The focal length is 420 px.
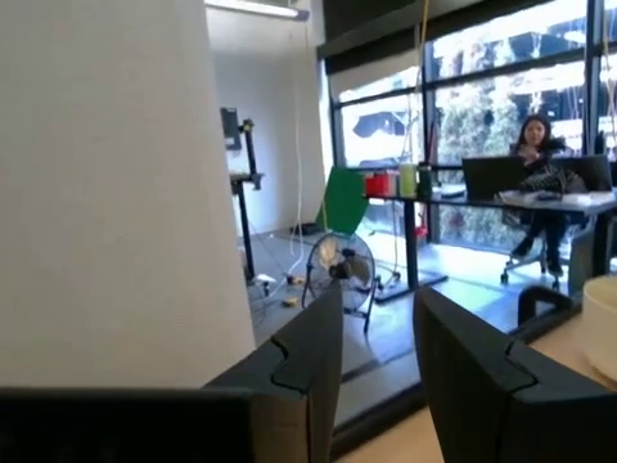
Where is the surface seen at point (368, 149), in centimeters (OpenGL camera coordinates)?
(69.4, 93.7, -475.9)

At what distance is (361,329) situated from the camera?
103.63 inches

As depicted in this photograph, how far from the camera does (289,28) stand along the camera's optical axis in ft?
15.086

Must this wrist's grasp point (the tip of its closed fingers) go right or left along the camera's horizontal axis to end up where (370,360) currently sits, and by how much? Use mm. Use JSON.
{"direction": "right", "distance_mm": 322}

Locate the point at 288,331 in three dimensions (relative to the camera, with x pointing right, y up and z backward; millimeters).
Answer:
(-4, -19, -79)

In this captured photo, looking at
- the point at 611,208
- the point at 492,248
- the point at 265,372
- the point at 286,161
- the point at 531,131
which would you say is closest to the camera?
the point at 265,372

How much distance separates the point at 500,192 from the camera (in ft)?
7.612

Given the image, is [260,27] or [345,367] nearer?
[345,367]

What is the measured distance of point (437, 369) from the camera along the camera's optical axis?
8.3 centimetres

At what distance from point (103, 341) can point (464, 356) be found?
0.348 feet

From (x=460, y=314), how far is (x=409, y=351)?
2.363 meters

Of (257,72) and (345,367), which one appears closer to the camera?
(345,367)

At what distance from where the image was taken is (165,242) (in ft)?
0.447

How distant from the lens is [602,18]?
2.794 metres

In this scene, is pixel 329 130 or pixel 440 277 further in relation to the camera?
pixel 329 130

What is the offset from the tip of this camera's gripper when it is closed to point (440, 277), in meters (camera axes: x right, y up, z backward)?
(1.094, -0.365, -3.318)

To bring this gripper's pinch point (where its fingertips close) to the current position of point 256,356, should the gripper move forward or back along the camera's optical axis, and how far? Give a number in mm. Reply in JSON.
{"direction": "back", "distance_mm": 40}

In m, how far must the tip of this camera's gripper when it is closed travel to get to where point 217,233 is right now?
0.073

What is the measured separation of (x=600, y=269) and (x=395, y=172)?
4.287ft

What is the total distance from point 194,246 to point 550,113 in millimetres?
3703

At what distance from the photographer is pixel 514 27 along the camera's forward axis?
3.262 metres

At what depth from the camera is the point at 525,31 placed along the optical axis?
10.517 ft

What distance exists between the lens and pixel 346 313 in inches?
110.25

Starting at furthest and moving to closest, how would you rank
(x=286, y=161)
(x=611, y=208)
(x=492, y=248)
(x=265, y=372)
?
(x=286, y=161) → (x=492, y=248) → (x=611, y=208) → (x=265, y=372)

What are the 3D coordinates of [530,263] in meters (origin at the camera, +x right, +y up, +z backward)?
(1.788, -0.254, -3.204)

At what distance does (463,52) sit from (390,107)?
3.214 feet

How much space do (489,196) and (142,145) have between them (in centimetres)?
252.5
